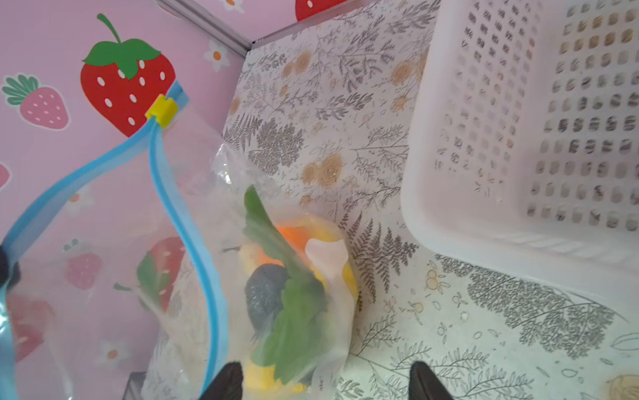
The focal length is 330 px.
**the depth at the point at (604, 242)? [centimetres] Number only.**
21.4

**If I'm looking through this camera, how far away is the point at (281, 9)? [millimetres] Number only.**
620

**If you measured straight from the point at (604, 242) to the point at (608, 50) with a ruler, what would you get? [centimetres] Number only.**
13.6

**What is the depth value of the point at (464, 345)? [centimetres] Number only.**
26.5

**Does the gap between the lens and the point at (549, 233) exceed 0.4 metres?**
No.

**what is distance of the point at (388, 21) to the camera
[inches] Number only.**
16.9

